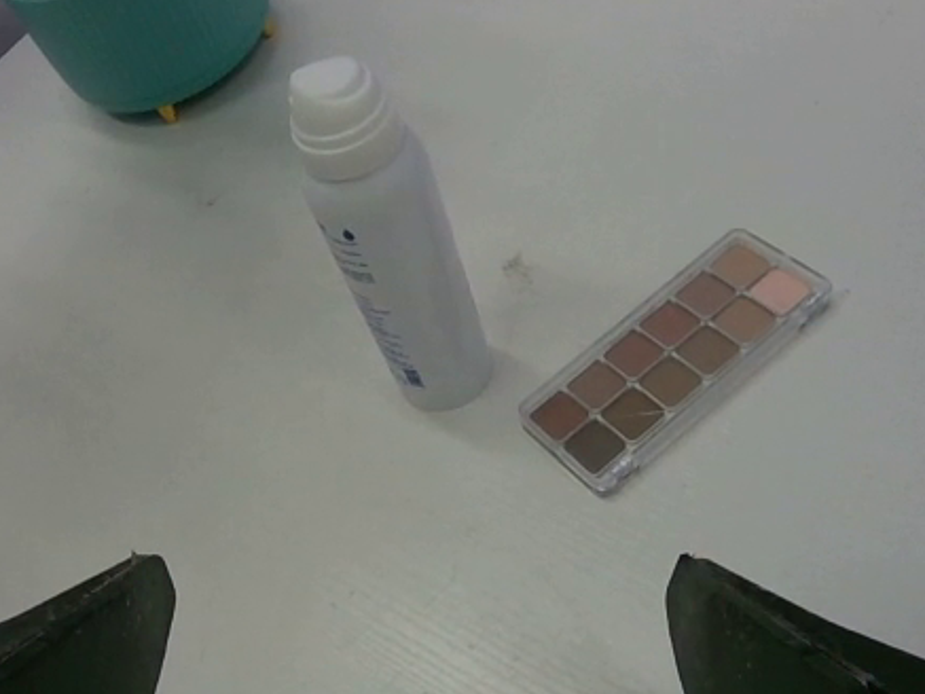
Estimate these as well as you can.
> If the palette got shoved away from the white cap near column 348, row 128, would it move to the right from the camera's view?
yes
> Would the palette appear on the left or right if this photo were shown unmirrored?
right
> Pulling a blind down over this picture from the top, which disappears first: the white cap near column 348, row 128 or the palette?
the white cap
